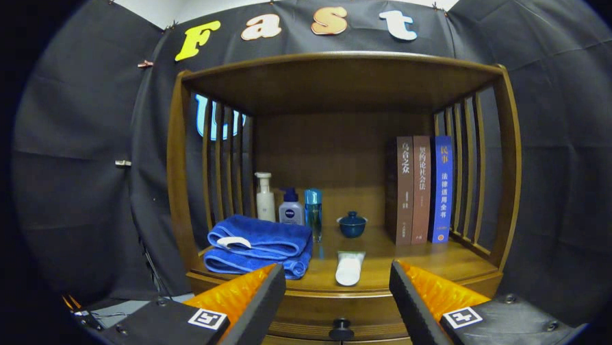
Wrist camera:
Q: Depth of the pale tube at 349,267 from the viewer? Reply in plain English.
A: It's about 31.9 cm away.
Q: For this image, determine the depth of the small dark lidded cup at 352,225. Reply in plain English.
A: I'd say 50.2 cm.
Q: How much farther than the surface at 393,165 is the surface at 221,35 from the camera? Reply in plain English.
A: Close to 57.2 cm.
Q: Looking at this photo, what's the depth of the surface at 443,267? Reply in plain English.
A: That's 30.1 cm.
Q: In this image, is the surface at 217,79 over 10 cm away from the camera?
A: Yep.
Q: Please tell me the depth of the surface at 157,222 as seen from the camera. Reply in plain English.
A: It's 104.6 cm away.
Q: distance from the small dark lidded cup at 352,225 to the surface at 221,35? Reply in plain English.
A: Around 137.2 cm.
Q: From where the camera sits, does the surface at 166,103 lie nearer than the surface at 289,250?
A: Nope.
